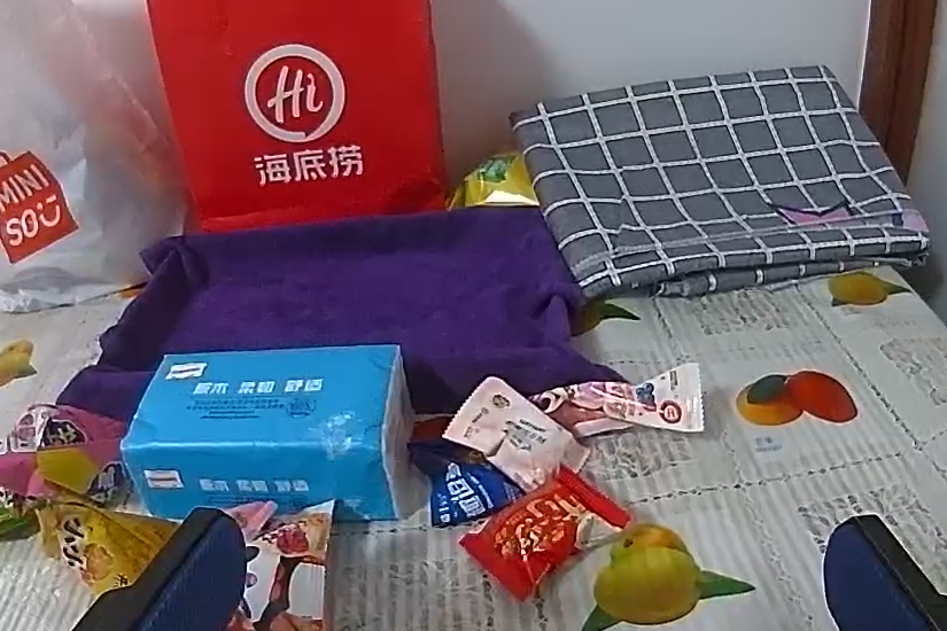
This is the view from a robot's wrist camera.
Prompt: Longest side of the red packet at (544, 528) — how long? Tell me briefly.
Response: around 6.9 cm

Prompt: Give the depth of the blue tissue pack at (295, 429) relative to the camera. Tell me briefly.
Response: Roughly 34.4 cm.

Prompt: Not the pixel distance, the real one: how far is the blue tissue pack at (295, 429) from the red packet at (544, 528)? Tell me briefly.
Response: 13.5 cm or so.

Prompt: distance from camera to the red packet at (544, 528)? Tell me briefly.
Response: Estimated at 33.4 cm.

